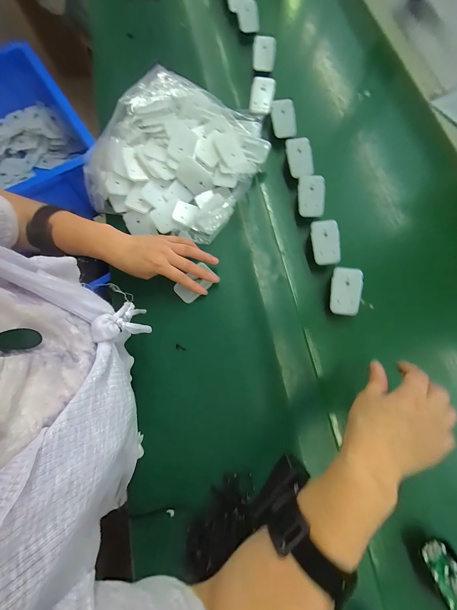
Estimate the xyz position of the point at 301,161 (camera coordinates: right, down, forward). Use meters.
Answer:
(0.134, -0.262, 0.409)

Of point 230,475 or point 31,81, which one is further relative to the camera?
point 31,81

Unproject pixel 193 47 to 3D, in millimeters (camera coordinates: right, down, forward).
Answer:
(-87, -649, 563)

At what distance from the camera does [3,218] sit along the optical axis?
0.933 feet

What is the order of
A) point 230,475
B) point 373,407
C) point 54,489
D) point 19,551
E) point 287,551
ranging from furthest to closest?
point 230,475 → point 373,407 → point 287,551 → point 54,489 → point 19,551

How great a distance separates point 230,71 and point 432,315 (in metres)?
0.720

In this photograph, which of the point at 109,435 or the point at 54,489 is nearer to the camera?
the point at 54,489

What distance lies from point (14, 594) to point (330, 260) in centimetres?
42.7

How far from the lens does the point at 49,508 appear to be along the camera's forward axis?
142 millimetres

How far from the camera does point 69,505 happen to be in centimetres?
15.4

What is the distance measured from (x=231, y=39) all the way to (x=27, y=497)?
796mm

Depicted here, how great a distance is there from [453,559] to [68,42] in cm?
183.7

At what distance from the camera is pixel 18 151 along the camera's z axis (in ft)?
1.795

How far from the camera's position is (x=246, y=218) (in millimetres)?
404

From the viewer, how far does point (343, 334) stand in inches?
24.87

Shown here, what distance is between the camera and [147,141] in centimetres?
41.0

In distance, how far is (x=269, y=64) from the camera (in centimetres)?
49.3

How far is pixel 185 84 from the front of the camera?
1.253 feet

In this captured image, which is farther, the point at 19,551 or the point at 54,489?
the point at 54,489

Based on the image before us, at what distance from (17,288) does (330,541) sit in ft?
1.096

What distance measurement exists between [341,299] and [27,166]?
2.527ft

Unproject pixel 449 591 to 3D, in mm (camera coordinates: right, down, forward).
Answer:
(246, 319, 249)

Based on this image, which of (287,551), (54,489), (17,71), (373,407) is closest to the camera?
(54,489)
